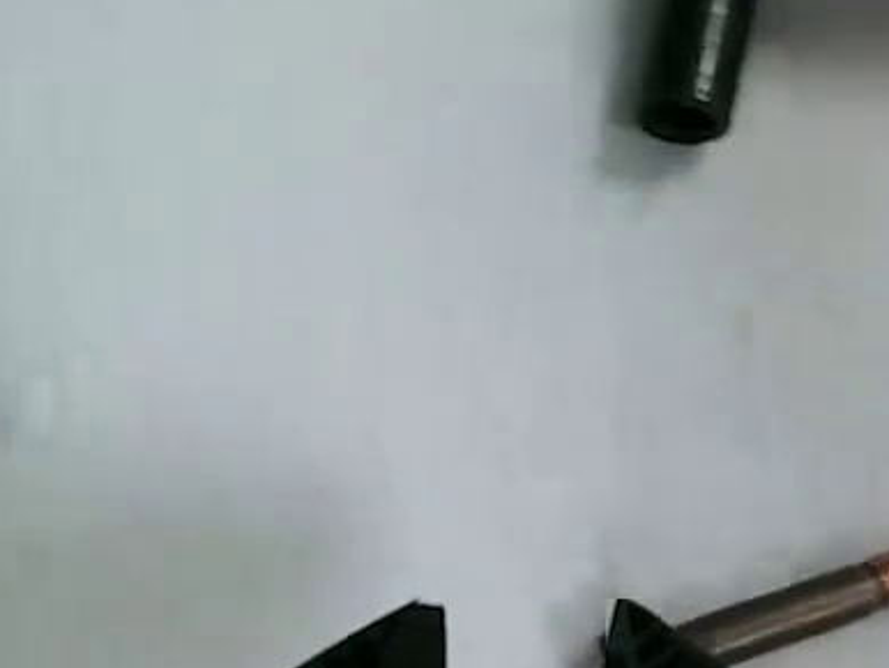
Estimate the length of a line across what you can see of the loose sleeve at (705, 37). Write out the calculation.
True span ≈ 1.7 cm
Edge pixels: (654, 26), (746, 46)
Apparent span = sqrt((746 - 654)^2 + (46 - 26)^2) = 94 px
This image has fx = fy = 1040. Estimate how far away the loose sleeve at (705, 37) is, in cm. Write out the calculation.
Depth = focal length * true span / apparent span = 1040 * 1.7 / 94 = 18.8 cm
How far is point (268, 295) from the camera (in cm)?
19.7
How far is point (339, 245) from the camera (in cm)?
19.7
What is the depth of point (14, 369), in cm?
19.7
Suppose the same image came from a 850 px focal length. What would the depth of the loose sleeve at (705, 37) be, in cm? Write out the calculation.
Depth = focal length * true span / apparent span = 850 * 1.7 / 94 = 15.4 cm
